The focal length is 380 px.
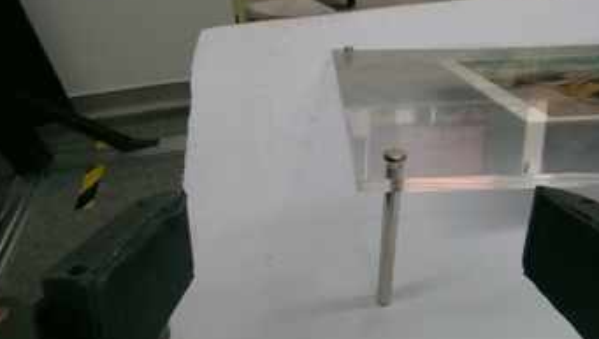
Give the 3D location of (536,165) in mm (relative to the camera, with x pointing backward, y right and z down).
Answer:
(-216, 139, -2)

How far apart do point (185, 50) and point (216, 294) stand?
1337 mm

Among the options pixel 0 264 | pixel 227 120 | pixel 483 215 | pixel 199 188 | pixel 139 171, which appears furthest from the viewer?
pixel 139 171

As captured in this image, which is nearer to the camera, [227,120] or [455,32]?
[227,120]

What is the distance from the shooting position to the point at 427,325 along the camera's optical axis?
0.506ft

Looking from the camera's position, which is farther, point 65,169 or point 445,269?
point 65,169

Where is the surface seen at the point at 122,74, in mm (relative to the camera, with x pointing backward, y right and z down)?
(-1365, -614, -329)

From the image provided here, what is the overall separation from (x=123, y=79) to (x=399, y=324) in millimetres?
1437

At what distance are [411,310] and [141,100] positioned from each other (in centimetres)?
145.9

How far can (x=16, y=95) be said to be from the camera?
1067mm

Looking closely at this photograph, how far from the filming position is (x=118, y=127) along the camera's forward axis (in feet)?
4.54

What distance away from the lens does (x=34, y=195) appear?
1.17 m

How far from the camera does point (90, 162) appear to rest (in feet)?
4.17

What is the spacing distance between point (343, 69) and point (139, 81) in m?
1.25

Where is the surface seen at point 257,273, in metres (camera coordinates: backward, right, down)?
(-0.182, -0.020, 0.050)

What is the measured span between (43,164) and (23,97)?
248 millimetres

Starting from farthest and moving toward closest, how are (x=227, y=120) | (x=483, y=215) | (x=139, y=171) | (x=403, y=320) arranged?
(x=139, y=171) > (x=227, y=120) > (x=483, y=215) > (x=403, y=320)

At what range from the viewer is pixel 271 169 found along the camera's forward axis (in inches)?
9.41

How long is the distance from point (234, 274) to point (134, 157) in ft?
3.96

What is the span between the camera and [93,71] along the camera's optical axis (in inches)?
52.38

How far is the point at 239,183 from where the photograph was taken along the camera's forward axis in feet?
0.76

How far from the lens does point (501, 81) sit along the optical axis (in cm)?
29.3

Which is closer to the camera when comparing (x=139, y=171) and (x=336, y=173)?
(x=336, y=173)
